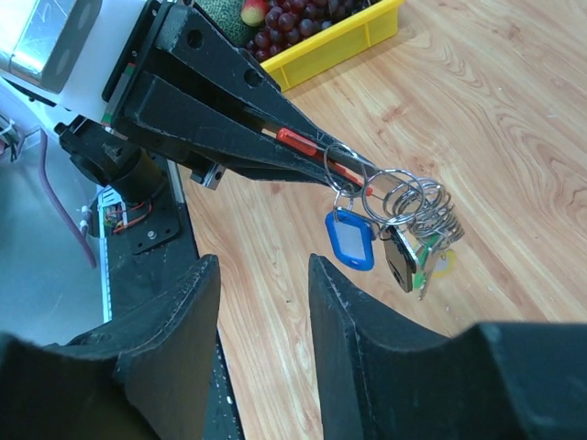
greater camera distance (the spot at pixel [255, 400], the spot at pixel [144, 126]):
The spot at pixel [255, 400].
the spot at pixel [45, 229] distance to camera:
55.8 cm.
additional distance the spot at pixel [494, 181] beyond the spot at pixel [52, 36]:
28.8 cm.
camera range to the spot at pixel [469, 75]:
48.7 cm.
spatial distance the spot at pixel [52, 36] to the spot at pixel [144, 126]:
5.0 cm.
